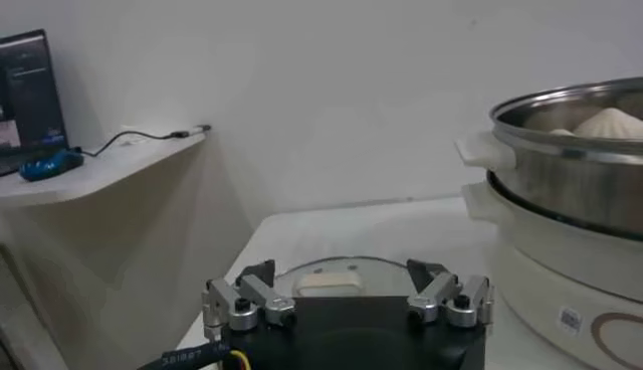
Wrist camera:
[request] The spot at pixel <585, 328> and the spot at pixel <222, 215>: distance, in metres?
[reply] 0.683 m
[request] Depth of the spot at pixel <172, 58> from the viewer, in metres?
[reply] 0.667 m
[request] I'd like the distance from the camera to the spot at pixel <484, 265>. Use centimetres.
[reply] 46.0 cm
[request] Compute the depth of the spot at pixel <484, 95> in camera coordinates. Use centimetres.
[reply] 60.8 cm
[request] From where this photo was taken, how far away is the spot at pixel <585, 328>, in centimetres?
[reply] 27.6 cm
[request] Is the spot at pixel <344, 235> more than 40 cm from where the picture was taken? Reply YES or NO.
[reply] YES
